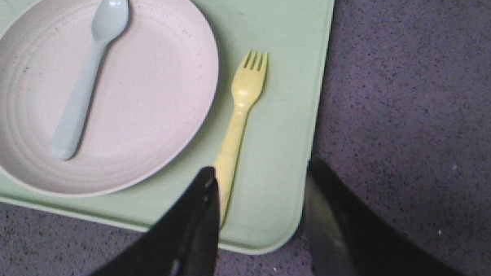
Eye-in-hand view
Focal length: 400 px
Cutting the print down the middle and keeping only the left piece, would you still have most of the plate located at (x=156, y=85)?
yes
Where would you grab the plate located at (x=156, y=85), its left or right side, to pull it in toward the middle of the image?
right
